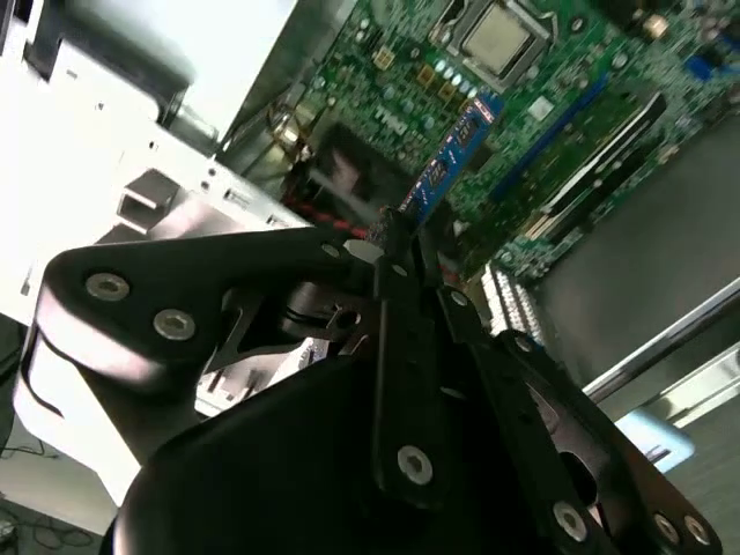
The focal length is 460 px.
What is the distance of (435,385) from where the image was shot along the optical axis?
0.084 m

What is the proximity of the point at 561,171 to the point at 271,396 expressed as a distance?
0.882ft

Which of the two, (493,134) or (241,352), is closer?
(241,352)

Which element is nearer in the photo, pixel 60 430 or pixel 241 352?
pixel 60 430

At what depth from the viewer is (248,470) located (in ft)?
0.202

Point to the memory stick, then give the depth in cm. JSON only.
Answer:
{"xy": [449, 163], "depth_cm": 15.2}

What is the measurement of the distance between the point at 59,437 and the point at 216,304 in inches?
1.49

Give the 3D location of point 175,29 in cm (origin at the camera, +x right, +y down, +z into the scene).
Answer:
(-8.0, -10.1, 18.6)

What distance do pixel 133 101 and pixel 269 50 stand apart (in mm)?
61

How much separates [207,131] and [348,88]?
5.97 inches

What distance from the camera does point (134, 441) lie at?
6.8cm

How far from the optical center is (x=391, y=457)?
6.5 centimetres

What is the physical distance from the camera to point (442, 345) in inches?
4.49

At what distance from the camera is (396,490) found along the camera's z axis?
0.061 metres

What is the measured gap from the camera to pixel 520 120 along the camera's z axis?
331 millimetres

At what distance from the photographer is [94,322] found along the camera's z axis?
68 mm

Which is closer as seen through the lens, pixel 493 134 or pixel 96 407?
pixel 96 407

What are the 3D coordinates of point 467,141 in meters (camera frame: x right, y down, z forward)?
(0.032, -0.042, 0.147)
